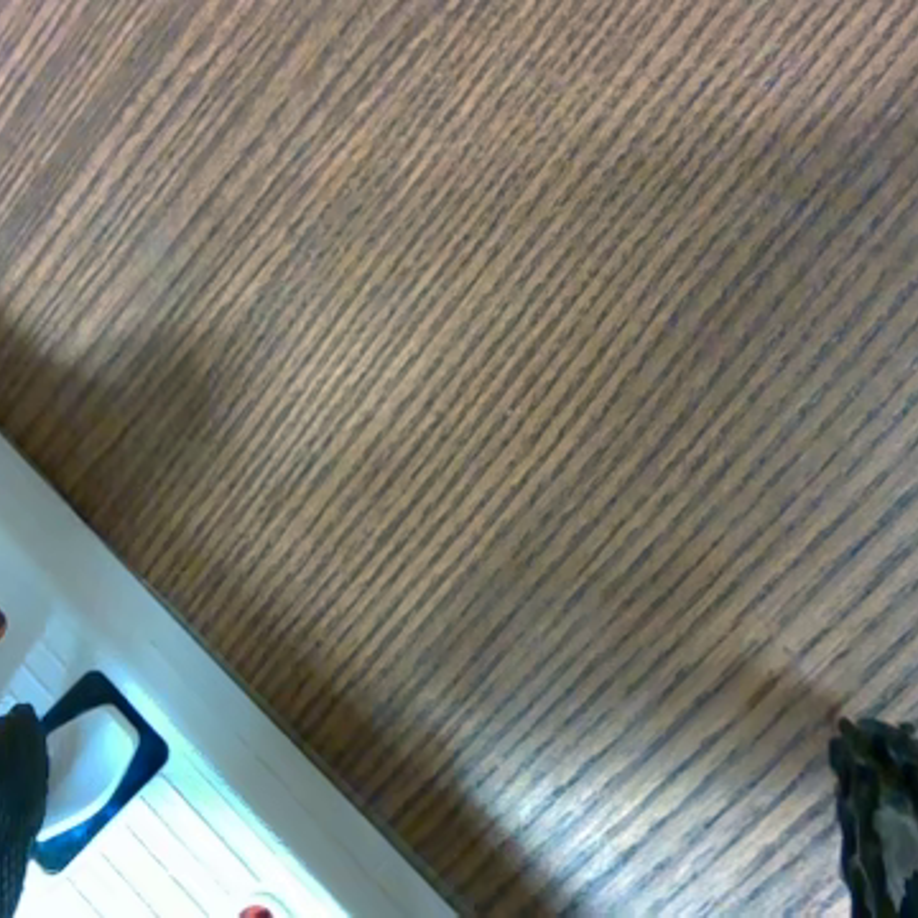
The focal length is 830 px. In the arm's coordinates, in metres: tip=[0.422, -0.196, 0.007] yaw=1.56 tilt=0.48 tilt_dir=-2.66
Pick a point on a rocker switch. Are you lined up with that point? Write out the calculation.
Rocker switch: at (95, 761)
Going straight down, the gripper lands at: (477, 711)
Offset right in the image ≈ -0.044 m
Offset up in the image ≈ -0.003 m
Image right, in the arm's axes = (cos(yaw), sin(yaw)) = (cos(1.56), sin(1.56)) = (0.011, 1.000)
Image up, in the arm's axes = (-sin(yaw), cos(yaw)) = (-1.000, 0.011)
Move = offset right × image right + offset up × image up = -0.044 × (0.011, 1.000) + (-0.003) × (-1.000, 0.011) = (0.003, -0.044) m
Goal = tip + move = (0.422, -0.196) + (0.003, -0.044) = (0.425, -0.240) m
Length of the move = √(0.003² + (-0.044)²) = 0.044 m
Lined up (within 0.02 m)? 0.044 ≥ 0.02, so no
